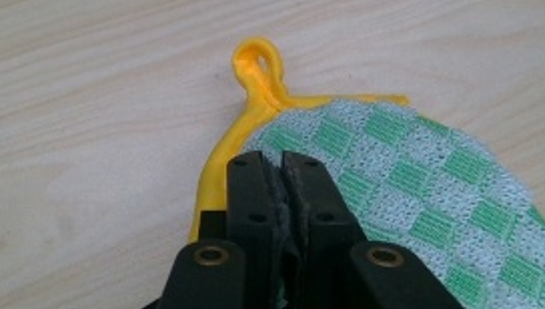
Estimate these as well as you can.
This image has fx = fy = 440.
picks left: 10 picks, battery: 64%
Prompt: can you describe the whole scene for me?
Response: a black two-fingered gripper is reaching over a rounded fabric item with a green and pale checkered pattern. the item has yellow trim with a small loop at one corner, and it's lying on a light wood-grain surface.

Prompt: What's the depth to pixel (x=109, y=1)? No need to be exact. Spell it out.
Response: Eight inches

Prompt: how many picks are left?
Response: 10 picks

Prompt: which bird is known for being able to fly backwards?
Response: the hummingbird can fly backwards.

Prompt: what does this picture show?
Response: it shows a black gripper over a green checkered fabric piece with a yellow edge and loop, which looks like a pot holder, on a pale wood-look surface.

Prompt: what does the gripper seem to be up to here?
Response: it looks like it's about to grab the checkered cloth item, or is already gripping it.

